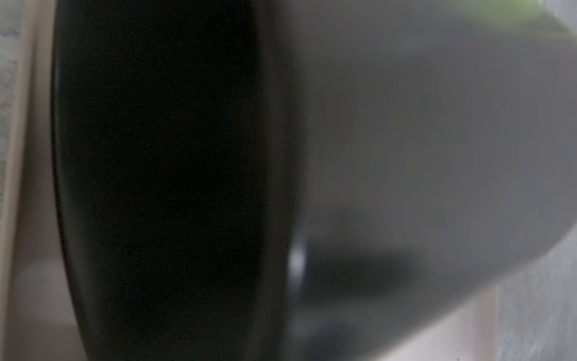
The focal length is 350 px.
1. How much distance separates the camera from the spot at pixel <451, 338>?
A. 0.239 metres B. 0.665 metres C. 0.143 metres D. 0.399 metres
A.
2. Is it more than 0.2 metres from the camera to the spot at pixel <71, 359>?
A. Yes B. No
B.
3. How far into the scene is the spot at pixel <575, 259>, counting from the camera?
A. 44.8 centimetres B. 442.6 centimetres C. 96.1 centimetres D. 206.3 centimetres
A.
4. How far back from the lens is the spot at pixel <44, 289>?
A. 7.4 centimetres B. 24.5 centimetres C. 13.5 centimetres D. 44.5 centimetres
A.
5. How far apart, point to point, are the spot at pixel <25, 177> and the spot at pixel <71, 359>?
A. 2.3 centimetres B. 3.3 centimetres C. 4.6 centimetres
C.
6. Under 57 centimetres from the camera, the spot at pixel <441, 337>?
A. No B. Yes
B.
